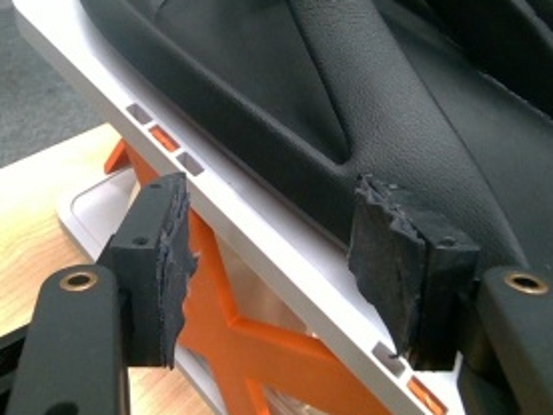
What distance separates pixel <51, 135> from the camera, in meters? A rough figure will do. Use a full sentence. Pixel <51, 135> sits 1.10m from the camera.
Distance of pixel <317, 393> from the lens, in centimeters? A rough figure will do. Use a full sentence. The distance from the camera to pixel <317, 393> is 16cm.
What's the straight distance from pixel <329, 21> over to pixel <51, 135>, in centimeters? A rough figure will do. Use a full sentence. The Euclidean distance from pixel <329, 21> to pixel <51, 135> measures 115cm.
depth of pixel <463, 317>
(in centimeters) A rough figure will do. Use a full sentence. The range from the camera to pixel <463, 317> is 8cm.
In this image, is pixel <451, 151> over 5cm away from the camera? Yes
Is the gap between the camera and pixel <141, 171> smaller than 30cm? Yes
